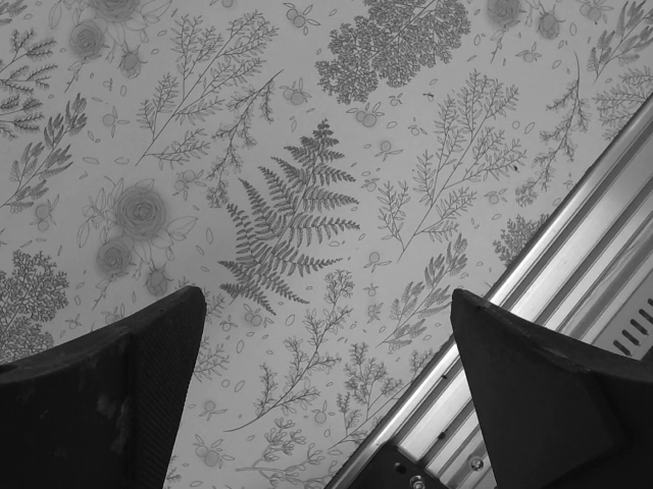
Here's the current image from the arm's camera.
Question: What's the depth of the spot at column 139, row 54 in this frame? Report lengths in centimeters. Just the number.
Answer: 31.3

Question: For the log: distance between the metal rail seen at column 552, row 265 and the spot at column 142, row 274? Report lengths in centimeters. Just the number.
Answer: 32.9

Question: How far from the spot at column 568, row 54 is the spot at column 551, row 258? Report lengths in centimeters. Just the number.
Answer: 16.5

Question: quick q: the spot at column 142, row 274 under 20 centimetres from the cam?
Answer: Nope.

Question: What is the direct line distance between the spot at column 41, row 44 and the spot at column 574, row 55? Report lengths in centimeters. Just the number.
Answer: 42.5

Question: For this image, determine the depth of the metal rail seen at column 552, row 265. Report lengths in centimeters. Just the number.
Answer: 32.2

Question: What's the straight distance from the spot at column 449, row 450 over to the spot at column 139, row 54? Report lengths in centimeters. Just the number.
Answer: 40.5

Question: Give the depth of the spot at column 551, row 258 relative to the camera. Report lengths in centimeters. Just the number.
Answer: 32.2

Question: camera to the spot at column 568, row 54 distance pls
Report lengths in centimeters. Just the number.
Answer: 31.9

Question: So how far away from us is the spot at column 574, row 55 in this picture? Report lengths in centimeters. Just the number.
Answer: 32.0

